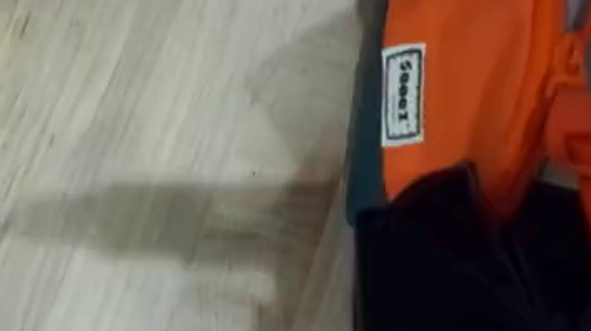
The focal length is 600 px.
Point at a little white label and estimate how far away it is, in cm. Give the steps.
Pixel: (404, 96)
Edges: (403, 45), (403, 144)
Size in pixels = 144 - 45 = 99 px
Physical size ≈ 3.3 cm
Distance from the camera = focal length · physical size / size in pixels = 600 · 3.3 / 99 = 20.0 cm
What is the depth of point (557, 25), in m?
0.18
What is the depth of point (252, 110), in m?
0.26
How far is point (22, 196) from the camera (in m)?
0.24
